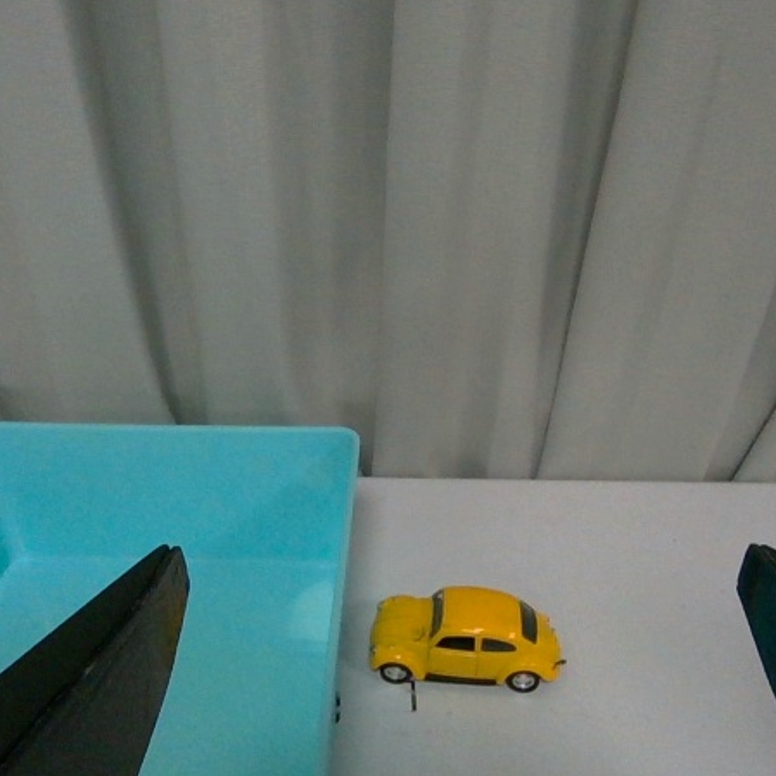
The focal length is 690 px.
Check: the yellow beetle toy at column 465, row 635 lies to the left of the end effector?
no
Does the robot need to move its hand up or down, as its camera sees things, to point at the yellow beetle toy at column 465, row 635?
down
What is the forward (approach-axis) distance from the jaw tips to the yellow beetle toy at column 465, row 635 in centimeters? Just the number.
18
